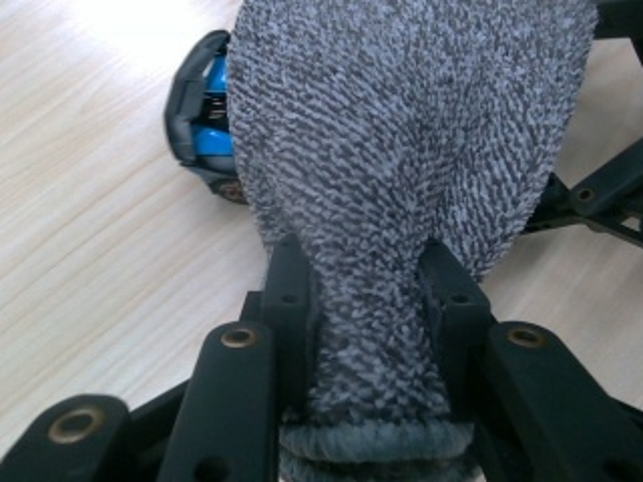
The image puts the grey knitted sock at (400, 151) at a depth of 88 millimetres.
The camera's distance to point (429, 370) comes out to 75 millimetres.
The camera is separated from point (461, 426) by 73 millimetres.
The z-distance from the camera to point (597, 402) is 56 millimetres.
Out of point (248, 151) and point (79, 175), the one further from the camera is point (79, 175).
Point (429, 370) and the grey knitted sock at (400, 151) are 42 millimetres apart.
